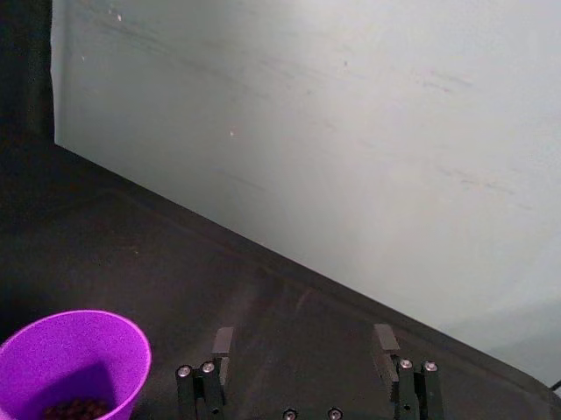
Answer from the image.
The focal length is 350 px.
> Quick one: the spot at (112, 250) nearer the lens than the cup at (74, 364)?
No.
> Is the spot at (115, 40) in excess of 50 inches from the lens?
No.
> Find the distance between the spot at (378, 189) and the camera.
About 26.5 inches.
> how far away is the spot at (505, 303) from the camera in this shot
About 26.3 inches.
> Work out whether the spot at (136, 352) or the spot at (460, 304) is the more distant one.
The spot at (460, 304).
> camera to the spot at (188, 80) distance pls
About 28.5 inches.
